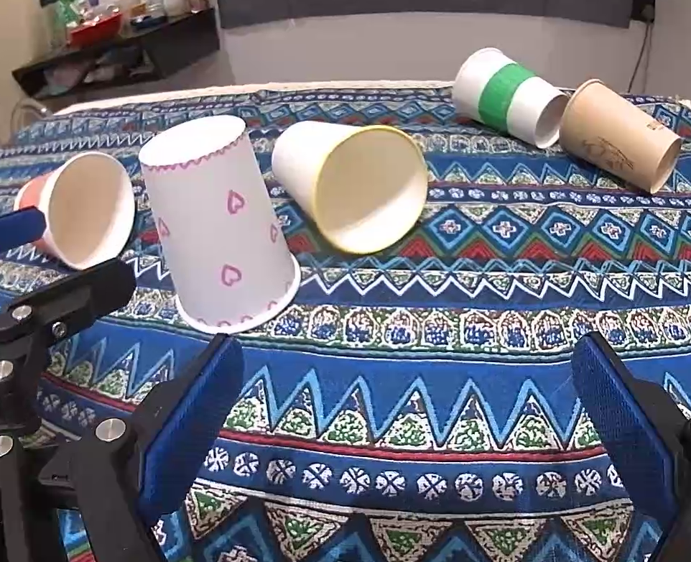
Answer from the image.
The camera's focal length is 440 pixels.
does the spot at (363, 540) exceed 7 centimetres in distance from the camera
yes
What is the distance between the spot at (363, 540) and the spot at (526, 481), measured point to point? No need to be exact.
6 centimetres
depth of the spot at (220, 31)
No need to be exact.
113 centimetres
Which is farther from the spot the photo was taken from, the spot at (499, 537) or the spot at (161, 223)?
the spot at (161, 223)
Give the depth of the spot at (526, 481) relative to the camera. No need to be exact.
15 centimetres
